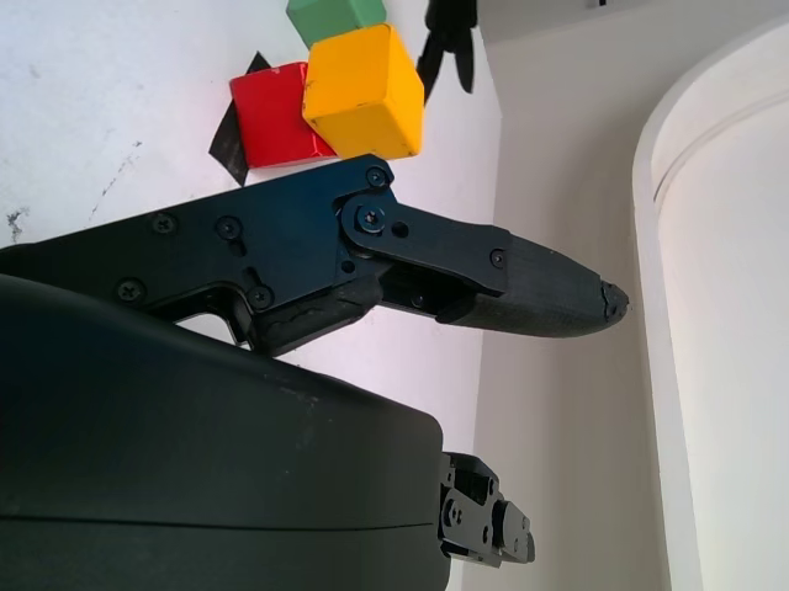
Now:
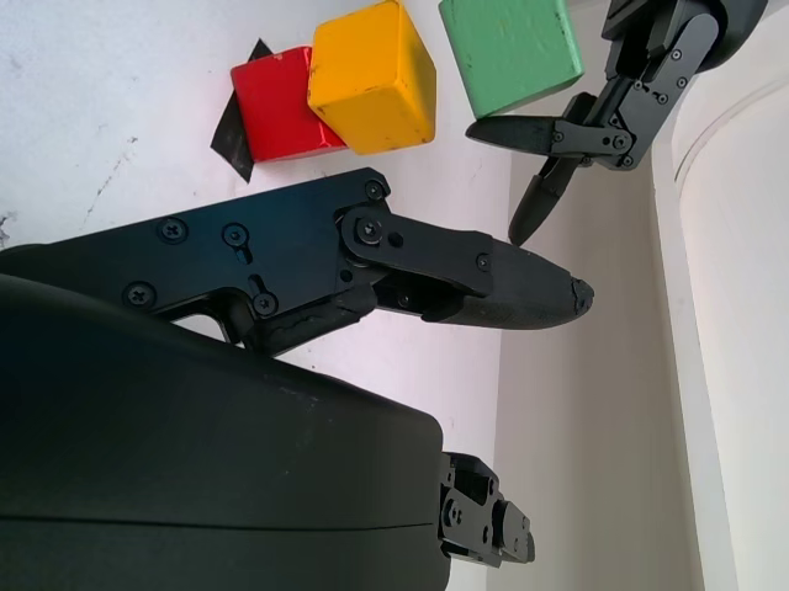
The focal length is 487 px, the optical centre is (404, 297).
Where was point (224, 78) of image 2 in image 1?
[224, 88]
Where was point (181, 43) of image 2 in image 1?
[185, 55]
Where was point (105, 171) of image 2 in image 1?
[110, 173]
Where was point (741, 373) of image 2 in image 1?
[712, 385]
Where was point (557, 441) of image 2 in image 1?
[535, 448]
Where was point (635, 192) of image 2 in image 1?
[616, 208]
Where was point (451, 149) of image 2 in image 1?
[439, 161]
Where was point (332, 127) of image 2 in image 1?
[324, 138]
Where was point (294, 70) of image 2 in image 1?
[290, 84]
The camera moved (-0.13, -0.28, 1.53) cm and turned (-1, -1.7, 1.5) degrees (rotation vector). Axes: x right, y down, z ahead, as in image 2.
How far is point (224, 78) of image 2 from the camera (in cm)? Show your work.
Match in image 1: (224, 88)
Lens distortion: small
Corrected for the turn = (224, 88) rotated by (1, 1.7, -1.5) degrees = (233, 85)
Shift in x = 233 - 224 = 9 px, too small to triangulate
Estimated depth ≈ 25.1 cm
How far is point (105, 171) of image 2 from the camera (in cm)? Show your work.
Match in image 1: (110, 173)
Lens distortion: small
Corrected for the turn = (110, 173) rotated by (1, 1.7, -1.5) degrees = (125, 174)
Shift in x = 125 - 105 = 20 px
Pixels from centre = 125 - 404 = -279 px
Depth = (focal length · move right - pixels from centre · move ahead) / shift = (487 · (-0.13) - (-279) · 1.53) / 20 = (-63.31 - (-426.87)) / 20 = 363.56 / 20 = 18.2 cm
